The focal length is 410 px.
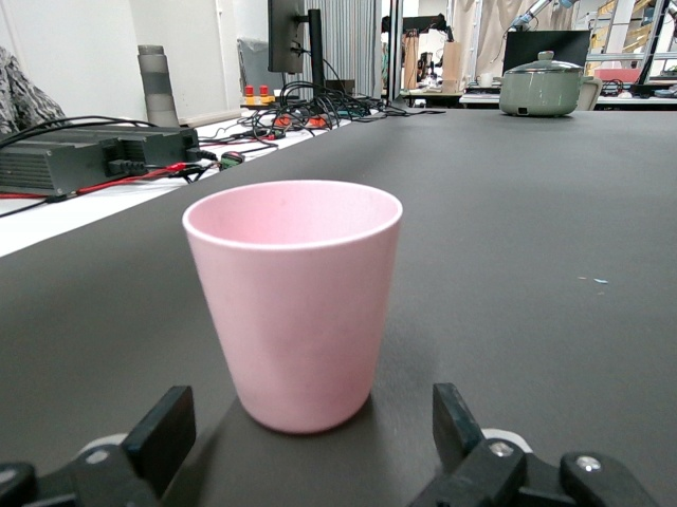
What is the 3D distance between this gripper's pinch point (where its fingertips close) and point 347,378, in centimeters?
2.8

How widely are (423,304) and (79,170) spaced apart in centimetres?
48.0

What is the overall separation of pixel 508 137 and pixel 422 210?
0.601m

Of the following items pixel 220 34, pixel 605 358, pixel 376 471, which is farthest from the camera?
pixel 220 34

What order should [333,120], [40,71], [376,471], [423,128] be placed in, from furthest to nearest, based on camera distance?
[40,71] > [333,120] > [423,128] > [376,471]

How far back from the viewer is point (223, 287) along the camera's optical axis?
12.5 centimetres

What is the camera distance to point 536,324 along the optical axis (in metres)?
0.222

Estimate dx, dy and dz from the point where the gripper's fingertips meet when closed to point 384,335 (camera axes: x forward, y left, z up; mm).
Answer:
(52, -33, 21)

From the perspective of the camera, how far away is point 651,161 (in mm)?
636

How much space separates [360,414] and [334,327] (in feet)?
0.181

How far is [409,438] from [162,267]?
22.2 centimetres

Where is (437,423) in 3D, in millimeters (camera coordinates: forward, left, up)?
(147, -34, -60)

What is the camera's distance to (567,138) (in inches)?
34.28

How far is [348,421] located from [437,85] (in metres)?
3.374

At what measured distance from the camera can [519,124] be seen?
1.142 metres

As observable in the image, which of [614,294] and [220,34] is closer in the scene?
[614,294]

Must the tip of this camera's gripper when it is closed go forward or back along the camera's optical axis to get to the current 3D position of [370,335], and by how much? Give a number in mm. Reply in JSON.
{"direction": "back", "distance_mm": 18}

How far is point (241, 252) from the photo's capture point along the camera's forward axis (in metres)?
0.113

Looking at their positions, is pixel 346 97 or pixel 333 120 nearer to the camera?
pixel 333 120

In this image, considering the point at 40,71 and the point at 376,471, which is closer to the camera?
the point at 376,471

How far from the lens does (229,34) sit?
2410 millimetres

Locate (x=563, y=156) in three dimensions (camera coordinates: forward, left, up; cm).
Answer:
(67.4, -36.7, 16.8)

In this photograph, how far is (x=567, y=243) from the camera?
0.328m

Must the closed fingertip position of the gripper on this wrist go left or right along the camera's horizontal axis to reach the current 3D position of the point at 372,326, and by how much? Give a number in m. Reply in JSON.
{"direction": "right", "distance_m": 0.021}

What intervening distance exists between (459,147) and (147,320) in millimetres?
688

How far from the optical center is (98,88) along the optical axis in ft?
7.663

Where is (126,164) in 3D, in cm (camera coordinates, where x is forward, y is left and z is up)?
(55.0, 29.1, 12.7)
